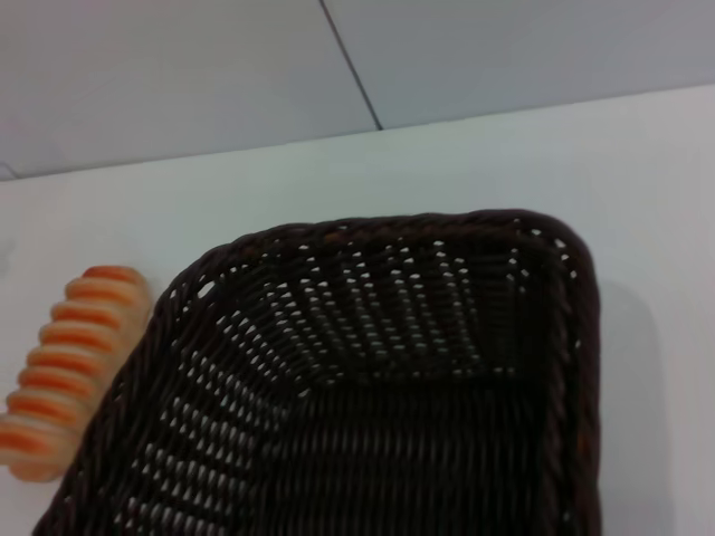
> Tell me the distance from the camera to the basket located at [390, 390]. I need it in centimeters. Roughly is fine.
Approximately 37 centimetres.
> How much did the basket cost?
The photo doesn't show its price, so I can't tell.
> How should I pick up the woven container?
Grip it by its raised rim and lift it steadily so that it stays level.
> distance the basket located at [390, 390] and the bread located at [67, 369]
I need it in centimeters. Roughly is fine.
My estimate is 19 centimetres.
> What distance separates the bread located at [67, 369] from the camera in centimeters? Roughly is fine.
It's about 40 centimetres away.
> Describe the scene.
A dark brown woven basket sits on a white surface and fills much of the view. To its left, partly hidden by its edge, is a ridged, bread-like item with orange-brown tops. A pale grey panel with a dark seam is behind them.
